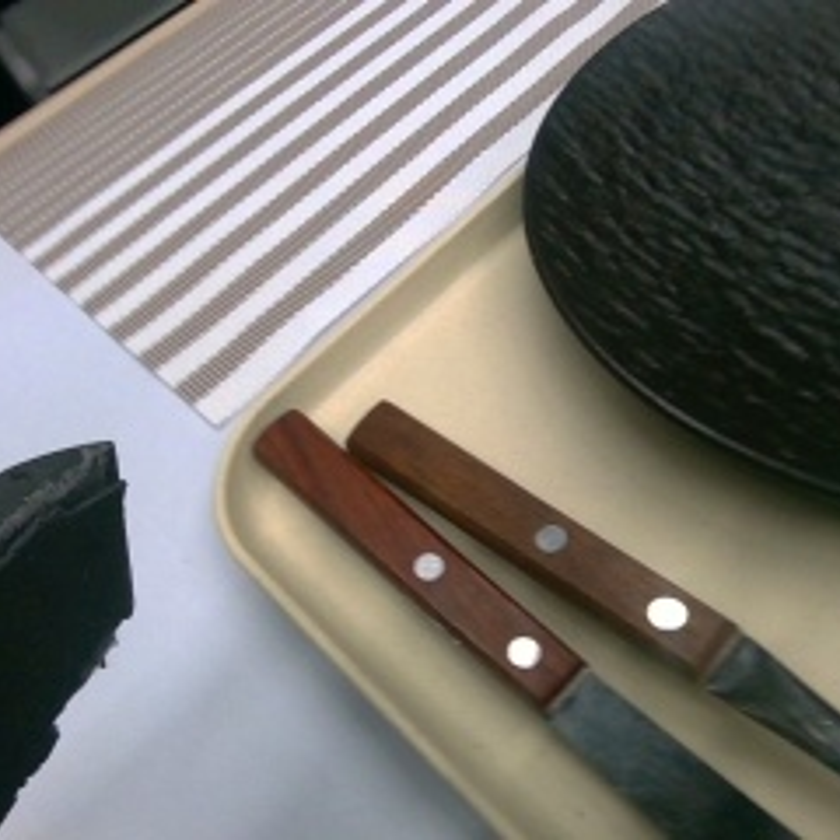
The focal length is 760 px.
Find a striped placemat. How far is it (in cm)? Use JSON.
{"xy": [236, 183], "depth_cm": 28.9}
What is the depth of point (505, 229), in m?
0.23
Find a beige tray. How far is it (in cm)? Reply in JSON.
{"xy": [460, 348], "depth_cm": 20.7}
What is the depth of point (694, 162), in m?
0.21
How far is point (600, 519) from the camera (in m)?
0.17
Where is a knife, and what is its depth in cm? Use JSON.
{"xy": [691, 803], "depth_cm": 12.7}
